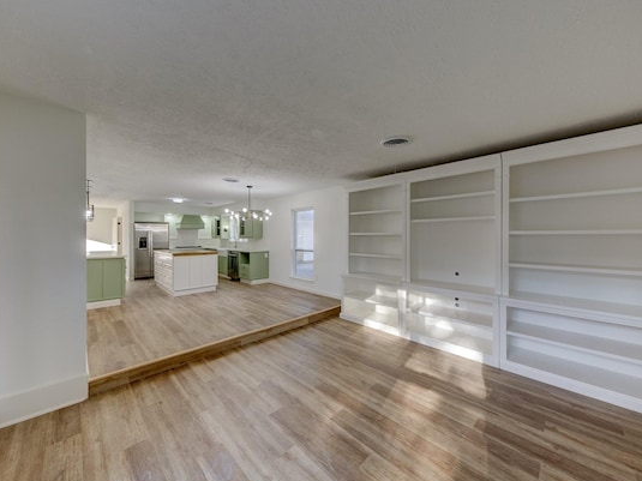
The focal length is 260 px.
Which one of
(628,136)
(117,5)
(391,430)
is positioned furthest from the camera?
(628,136)

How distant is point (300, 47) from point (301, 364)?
278 centimetres

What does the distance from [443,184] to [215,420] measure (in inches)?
151

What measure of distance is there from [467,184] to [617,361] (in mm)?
2351

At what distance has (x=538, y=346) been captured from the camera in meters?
2.92

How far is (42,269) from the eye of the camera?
2018 millimetres

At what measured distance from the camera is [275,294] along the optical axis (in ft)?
19.2

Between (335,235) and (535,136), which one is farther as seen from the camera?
(335,235)

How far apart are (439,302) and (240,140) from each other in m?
3.31

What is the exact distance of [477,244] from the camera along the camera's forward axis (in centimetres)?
348

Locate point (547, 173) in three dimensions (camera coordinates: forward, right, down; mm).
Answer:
(2941, 2486, -732)

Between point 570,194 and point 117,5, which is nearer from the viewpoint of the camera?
point 117,5

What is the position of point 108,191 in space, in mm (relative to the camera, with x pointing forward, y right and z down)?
(5586, -4518, -1038)

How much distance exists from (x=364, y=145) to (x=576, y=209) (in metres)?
2.28

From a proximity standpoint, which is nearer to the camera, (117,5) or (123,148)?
(117,5)

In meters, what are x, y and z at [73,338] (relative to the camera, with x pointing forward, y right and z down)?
(2.13, -2.03, 0.81)

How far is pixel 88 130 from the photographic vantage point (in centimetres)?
248

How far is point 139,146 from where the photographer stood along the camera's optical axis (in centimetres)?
294

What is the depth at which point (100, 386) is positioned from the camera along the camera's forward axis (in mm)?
2296

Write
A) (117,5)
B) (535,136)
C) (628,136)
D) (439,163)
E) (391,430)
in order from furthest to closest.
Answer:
(439,163) > (535,136) > (628,136) > (391,430) > (117,5)

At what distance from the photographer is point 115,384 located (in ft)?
7.82

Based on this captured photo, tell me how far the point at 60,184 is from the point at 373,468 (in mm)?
3047

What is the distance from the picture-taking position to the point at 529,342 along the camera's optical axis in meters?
2.98
